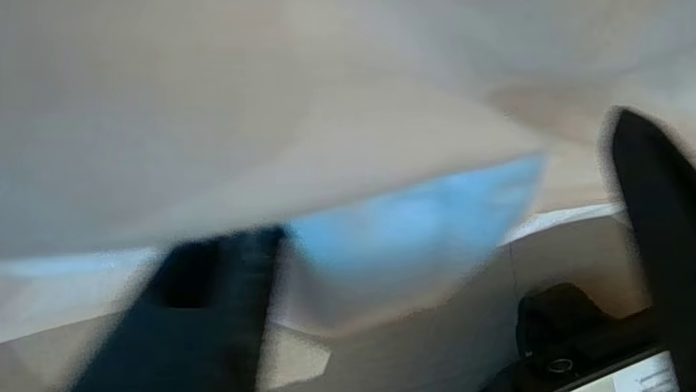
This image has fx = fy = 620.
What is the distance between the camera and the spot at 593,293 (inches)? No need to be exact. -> About 29 inches from the camera.
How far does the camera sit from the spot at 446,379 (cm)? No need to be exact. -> Roughly 73 centimeters from the viewpoint.
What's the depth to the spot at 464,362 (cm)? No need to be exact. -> Close to 73 centimeters.
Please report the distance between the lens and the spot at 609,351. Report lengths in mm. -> The depth is 513 millimeters.
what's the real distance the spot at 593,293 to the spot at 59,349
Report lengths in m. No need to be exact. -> It comes to 0.59 meters.
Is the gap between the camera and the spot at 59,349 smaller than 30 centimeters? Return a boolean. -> False
